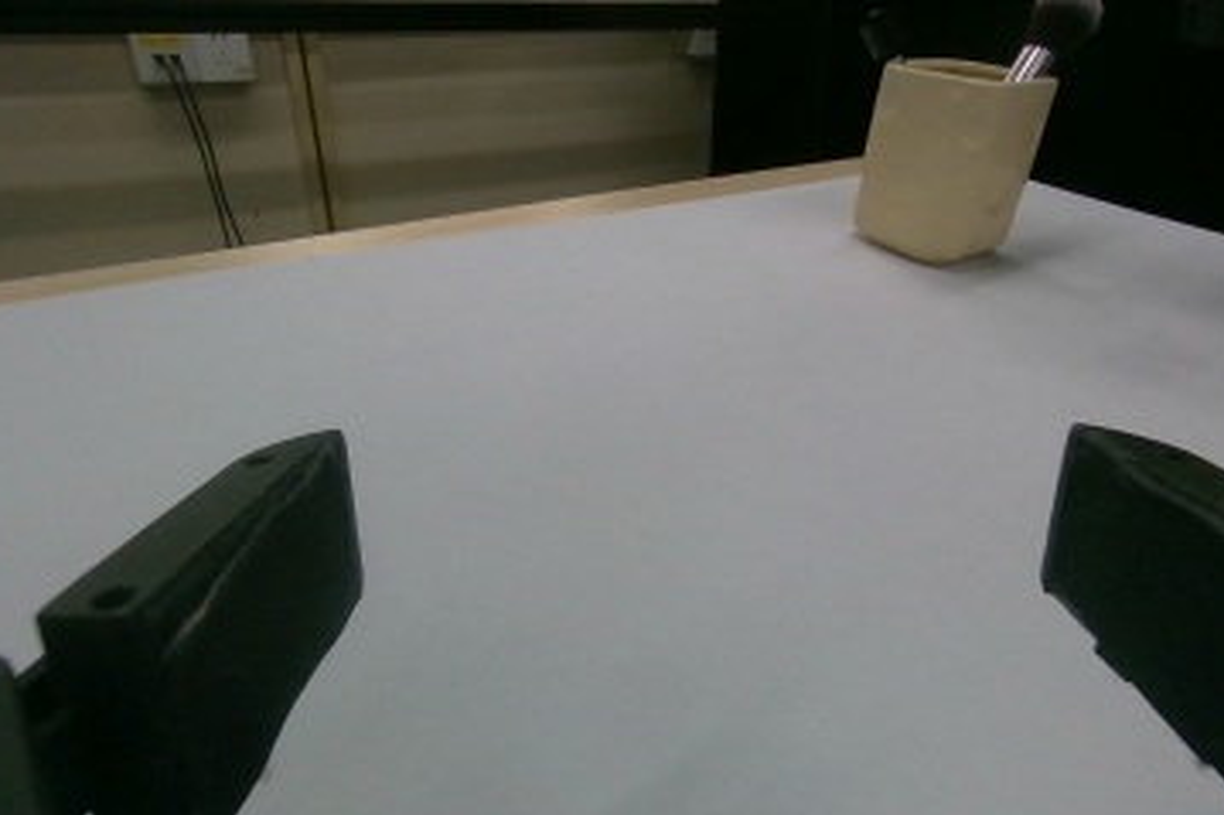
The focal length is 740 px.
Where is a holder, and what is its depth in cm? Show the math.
Pixel: (949, 158)
Edge pixels: (866, 138), (1024, 181)
Size in the image = √((1024 - 866)² + (181 - 138)²) = 164 px
Physical size ≈ 9.8 cm
Distance from the camera = focal length · physical size / size in the image = 740 · 9.8 / 164 = 44.2 cm
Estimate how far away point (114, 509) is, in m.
0.24
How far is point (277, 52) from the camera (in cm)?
128.2
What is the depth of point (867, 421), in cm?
30.7
